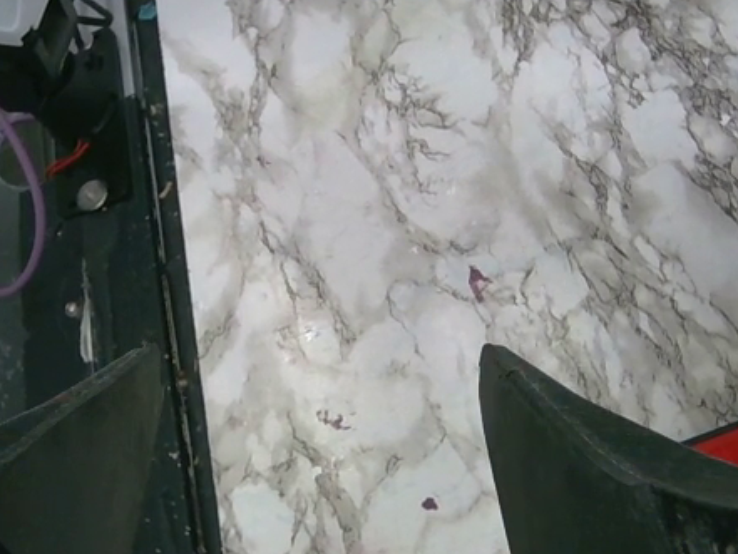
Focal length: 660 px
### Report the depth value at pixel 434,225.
Close to 19 in.

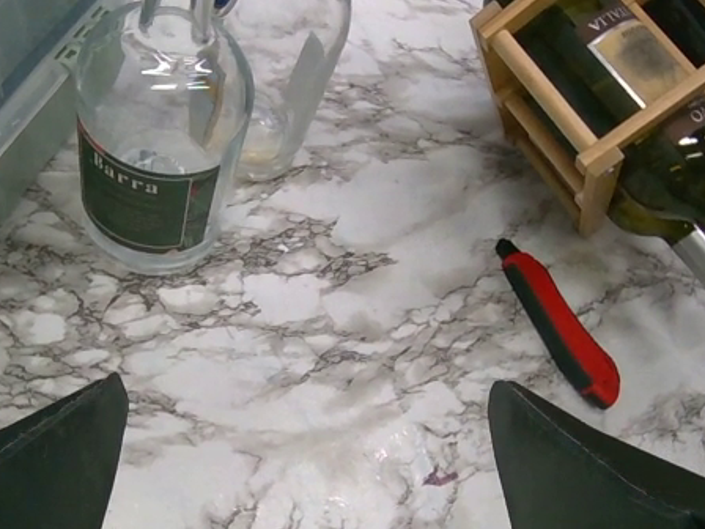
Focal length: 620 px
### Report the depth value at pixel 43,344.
Close to 14 in.

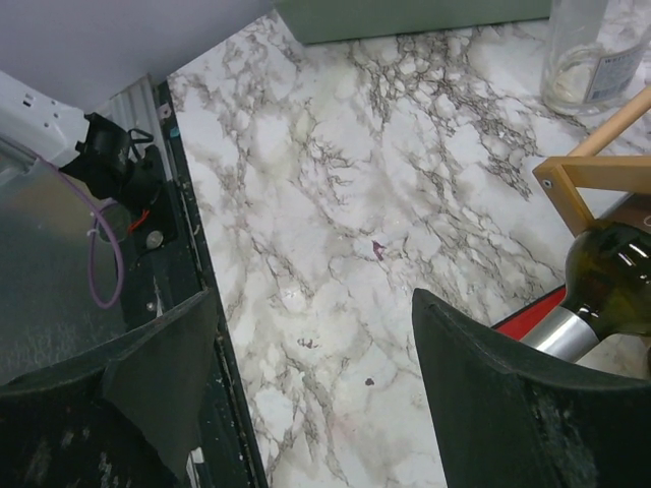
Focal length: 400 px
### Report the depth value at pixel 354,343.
Close to 17 in.

